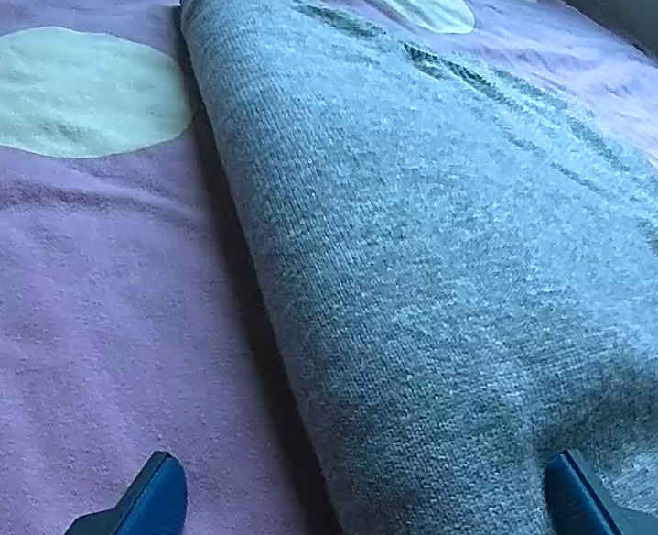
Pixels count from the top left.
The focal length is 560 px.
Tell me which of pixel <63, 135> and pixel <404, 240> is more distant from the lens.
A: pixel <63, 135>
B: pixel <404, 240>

A

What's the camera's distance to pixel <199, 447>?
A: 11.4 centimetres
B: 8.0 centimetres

A

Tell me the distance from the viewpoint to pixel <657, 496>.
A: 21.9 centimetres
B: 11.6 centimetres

B

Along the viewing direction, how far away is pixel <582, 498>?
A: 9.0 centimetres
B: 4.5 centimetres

A

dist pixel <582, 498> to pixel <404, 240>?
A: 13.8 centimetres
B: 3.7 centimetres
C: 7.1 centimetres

C

